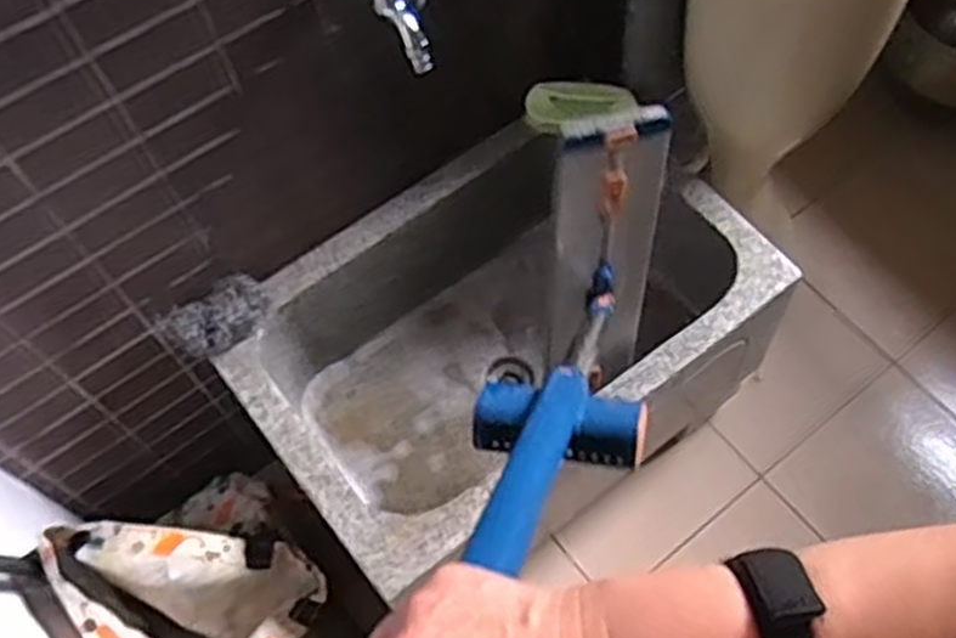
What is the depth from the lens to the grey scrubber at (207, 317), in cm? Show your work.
Opposite edges: (170, 346), (263, 290)
Actual span across the view ≈ 12.1 cm
Span in the image = √((263 − 170)² + (346 − 290)²) = 109 px
Focal length ≈ 910 px
Depth = focal length × actual span ÷ span in the image = 910 × 12.1 ÷ 109 = 101.0 cm
